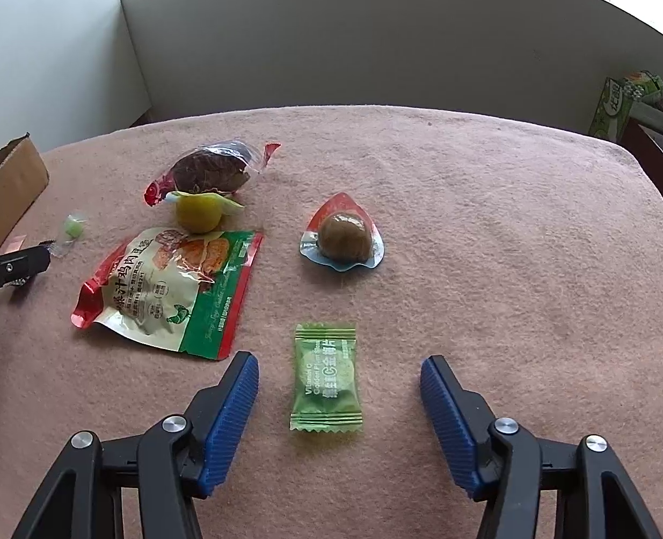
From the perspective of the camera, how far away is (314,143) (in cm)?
22.7

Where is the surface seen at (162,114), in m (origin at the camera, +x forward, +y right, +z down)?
(0.709, -0.436, -0.402)

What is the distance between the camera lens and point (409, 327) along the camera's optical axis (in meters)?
0.133

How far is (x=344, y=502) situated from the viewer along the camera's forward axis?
0.090 m

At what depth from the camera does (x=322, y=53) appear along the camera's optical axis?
57.4 cm

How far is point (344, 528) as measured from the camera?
8.4 cm

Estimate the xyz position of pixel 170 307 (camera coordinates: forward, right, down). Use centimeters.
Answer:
(14.0, -7.5, 1.8)

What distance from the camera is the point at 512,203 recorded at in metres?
0.176

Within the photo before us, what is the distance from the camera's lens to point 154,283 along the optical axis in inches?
5.63

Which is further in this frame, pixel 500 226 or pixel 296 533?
pixel 500 226

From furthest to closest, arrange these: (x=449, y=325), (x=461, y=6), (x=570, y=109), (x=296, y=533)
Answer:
(x=570, y=109) > (x=461, y=6) > (x=449, y=325) > (x=296, y=533)

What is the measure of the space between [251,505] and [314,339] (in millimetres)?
70

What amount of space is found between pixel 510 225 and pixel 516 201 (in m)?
0.026

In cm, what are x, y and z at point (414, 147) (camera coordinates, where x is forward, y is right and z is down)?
(21.6, 5.8, -8.6)

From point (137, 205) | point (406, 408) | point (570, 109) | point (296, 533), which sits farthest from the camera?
point (570, 109)

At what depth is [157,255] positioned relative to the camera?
154mm

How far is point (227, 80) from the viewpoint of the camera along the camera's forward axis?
634 millimetres

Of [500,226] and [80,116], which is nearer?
[500,226]

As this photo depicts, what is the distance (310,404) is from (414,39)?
2.204 ft

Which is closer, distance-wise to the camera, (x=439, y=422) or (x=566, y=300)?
(x=439, y=422)

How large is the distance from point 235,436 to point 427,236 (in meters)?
0.128

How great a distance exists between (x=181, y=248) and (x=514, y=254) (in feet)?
0.565

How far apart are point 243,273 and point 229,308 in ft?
0.065
